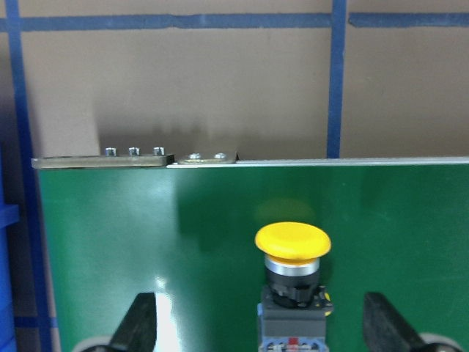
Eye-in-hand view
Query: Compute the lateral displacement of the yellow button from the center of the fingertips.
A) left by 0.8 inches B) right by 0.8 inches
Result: B
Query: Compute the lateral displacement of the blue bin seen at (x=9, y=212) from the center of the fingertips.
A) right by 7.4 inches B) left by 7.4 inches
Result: B
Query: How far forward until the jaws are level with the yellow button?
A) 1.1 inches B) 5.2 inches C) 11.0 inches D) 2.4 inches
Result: A
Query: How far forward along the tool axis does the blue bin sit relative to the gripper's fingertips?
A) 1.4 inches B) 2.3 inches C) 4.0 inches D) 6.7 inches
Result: C
